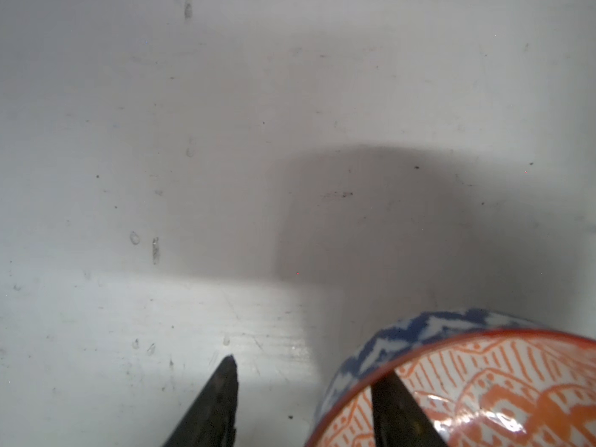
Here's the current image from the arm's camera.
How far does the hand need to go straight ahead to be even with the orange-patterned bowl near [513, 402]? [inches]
0.3

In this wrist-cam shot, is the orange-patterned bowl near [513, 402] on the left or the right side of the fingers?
right

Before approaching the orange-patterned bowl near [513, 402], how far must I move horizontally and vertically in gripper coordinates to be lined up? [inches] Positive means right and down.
3.4, 1.2

